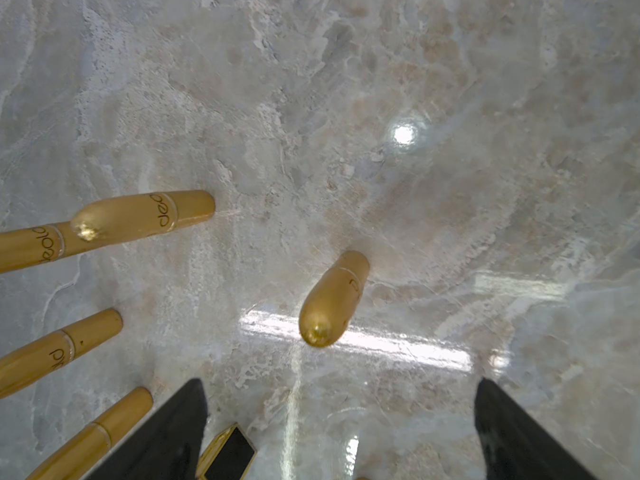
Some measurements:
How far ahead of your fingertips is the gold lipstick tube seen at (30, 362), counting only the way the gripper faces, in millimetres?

Roughly 52 millimetres.

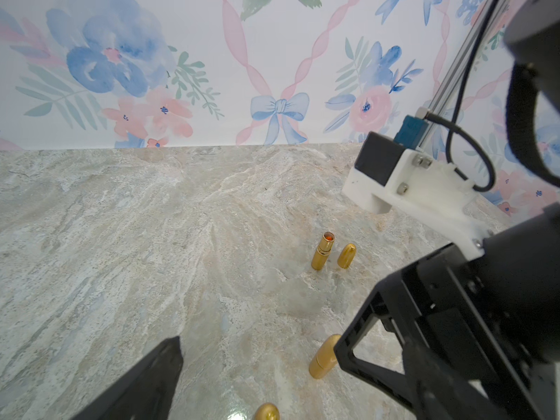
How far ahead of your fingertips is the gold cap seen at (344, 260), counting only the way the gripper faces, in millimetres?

Roughly 219 millimetres.

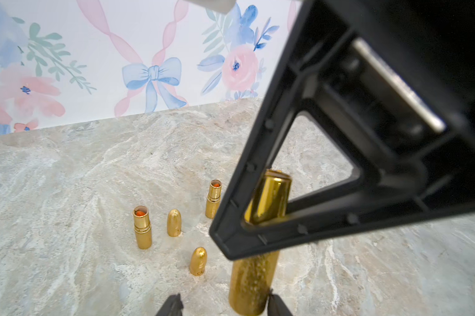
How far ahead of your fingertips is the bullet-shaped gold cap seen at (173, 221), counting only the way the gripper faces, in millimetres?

Roughly 159 millimetres.

